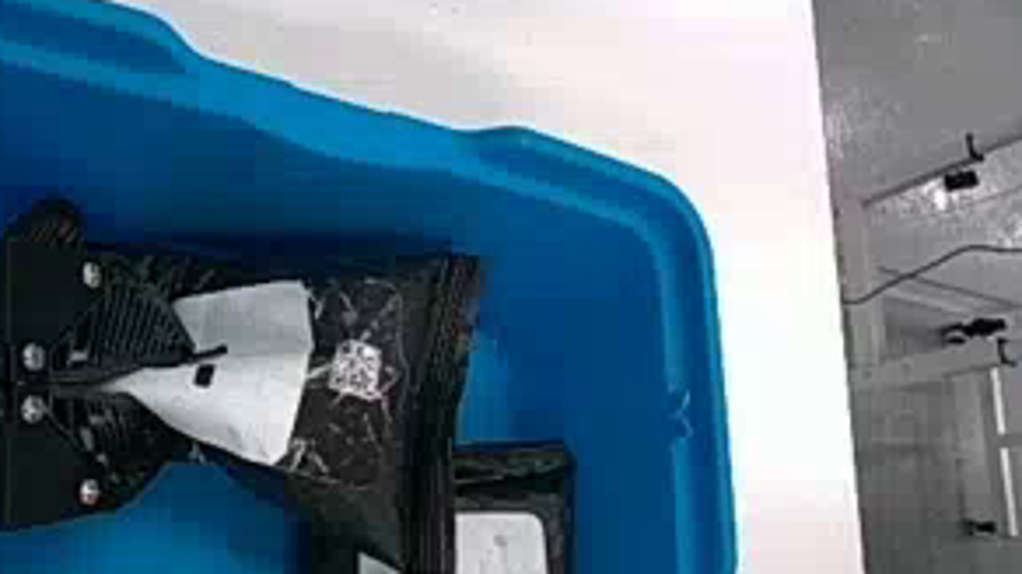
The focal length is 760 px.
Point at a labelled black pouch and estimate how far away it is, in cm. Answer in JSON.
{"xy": [313, 404], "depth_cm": 19.0}
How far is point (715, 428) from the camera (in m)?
0.22
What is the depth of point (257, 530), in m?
0.22
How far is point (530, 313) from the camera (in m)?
0.27
